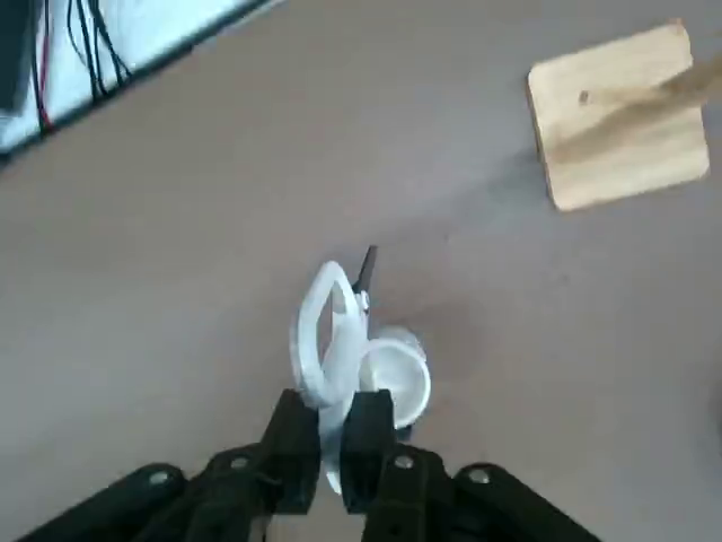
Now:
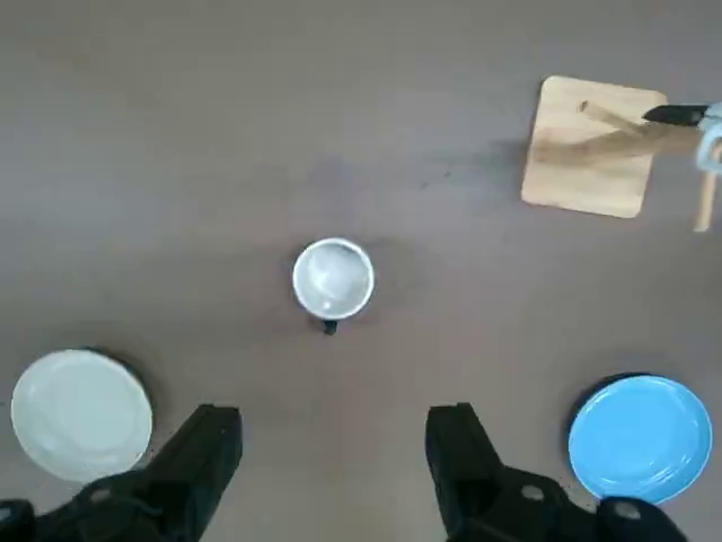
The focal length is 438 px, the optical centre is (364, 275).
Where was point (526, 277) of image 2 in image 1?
[601, 290]
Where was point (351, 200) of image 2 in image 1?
[375, 283]
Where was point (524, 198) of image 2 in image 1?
[560, 207]
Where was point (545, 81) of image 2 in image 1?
[529, 75]
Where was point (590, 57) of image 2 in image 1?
[570, 26]
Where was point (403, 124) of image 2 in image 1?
[397, 185]
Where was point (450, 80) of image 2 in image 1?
[427, 120]
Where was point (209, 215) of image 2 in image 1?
[244, 351]
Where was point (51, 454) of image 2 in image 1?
out of view
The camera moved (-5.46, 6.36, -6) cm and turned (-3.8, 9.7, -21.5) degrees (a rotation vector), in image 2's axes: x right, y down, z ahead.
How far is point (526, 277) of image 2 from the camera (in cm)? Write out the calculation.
Match in image 1: (601, 290)
Lens distortion: small
Corrected for the turn = (601, 290) rotated by (3.8, -9.7, 21.5) degrees = (498, 328)
Disparity in y = 328 − 277 = 51 px
Pixels from centre = 328 − 275 = 53 px
Depth = (focal length × move down − pixels from centre × move ahead) / disparity = (438 × 6.36 − 53 × (-6)) / 51 = (2785.68 − (-318)) / 51 = 3103.68 / 51 = 60.9 cm
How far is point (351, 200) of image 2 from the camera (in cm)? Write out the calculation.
Match in image 1: (375, 283)
Lens distortion: small
Corrected for the turn = (375, 283) rotated by (3.8, -9.7, 21.5) degrees = (304, 244)
Disparity in x = 304 − 351 = -47 px
Pixels from centre = 304 − 364 = -60 px
Depth = (focal length × move right − pixels from centre × move ahead) / disparity = (438 × (-5.46) − (-60) × (-6)) / (-47) = (-2391.48 − 360) / (-47) = -2751.48 / (-47) = 58.5 cm
